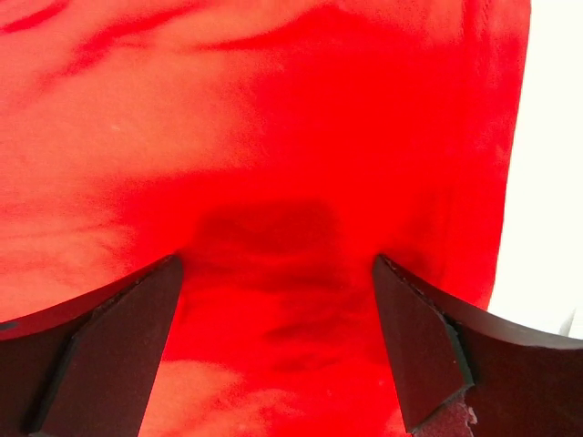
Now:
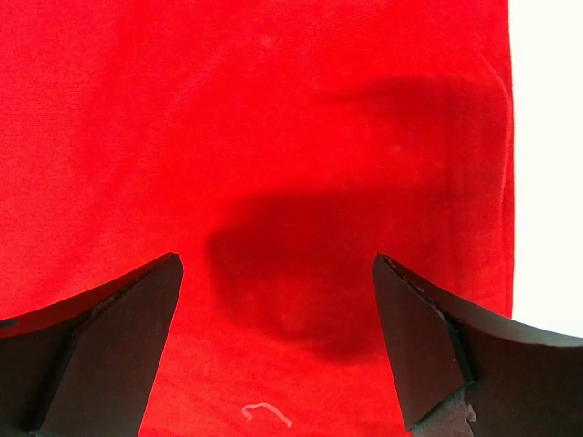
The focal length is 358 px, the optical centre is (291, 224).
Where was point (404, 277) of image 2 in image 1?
on the gripper
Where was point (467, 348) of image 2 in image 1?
on the gripper
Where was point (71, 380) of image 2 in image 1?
on the gripper
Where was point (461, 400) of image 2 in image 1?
on the gripper
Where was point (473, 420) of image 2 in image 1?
on the gripper
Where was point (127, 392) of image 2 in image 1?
on the gripper
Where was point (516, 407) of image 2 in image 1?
on the gripper
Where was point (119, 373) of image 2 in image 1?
on the gripper
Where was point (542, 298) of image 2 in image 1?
out of view
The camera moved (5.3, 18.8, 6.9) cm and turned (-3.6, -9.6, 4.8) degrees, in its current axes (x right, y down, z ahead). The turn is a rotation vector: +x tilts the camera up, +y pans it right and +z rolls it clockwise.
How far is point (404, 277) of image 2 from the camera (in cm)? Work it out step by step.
Match in image 1: it moves with the camera, so can't triangulate
Estimated depth ≈ 11.7 cm
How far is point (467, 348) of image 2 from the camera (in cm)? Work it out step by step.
Match in image 1: it moves with the camera, so can't triangulate
Estimated depth ≈ 7.2 cm
